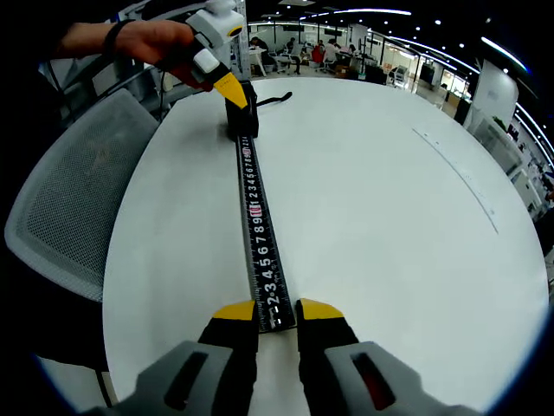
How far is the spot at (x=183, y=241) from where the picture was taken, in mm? 159 mm
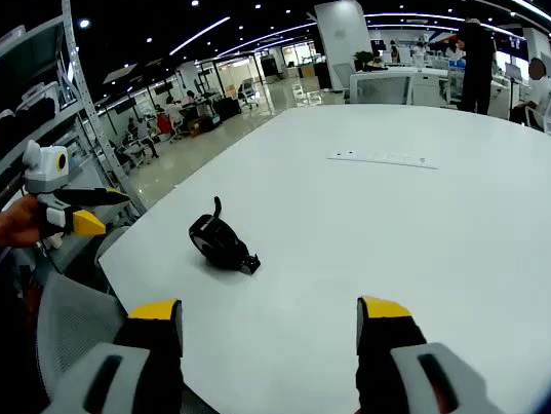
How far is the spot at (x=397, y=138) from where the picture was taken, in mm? 569 mm
